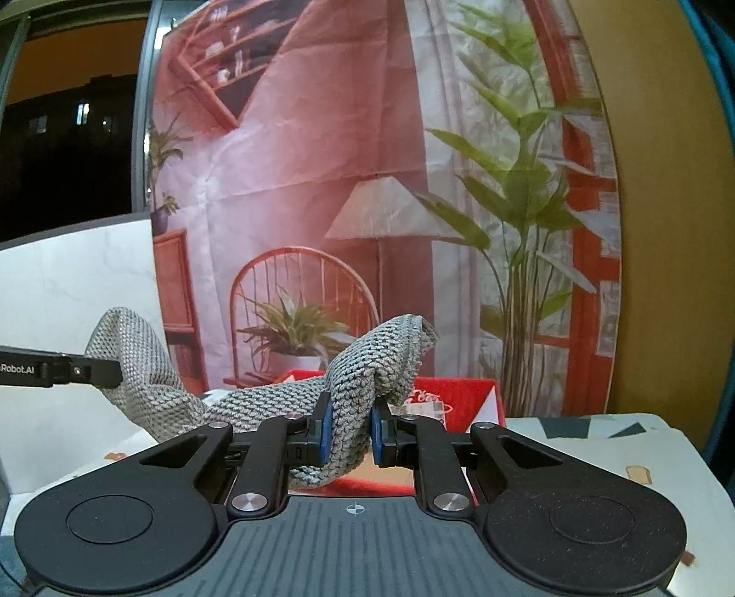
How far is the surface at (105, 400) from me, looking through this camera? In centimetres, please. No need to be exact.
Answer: 103 cm.
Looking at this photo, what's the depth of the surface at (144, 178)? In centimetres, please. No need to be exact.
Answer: The camera is 120 cm from the surface at (144, 178).
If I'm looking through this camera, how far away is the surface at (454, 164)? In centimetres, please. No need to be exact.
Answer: It's 60 cm away.
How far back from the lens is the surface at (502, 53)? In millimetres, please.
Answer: Around 502 mm.
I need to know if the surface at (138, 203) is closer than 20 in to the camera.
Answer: no
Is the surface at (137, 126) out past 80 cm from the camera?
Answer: yes
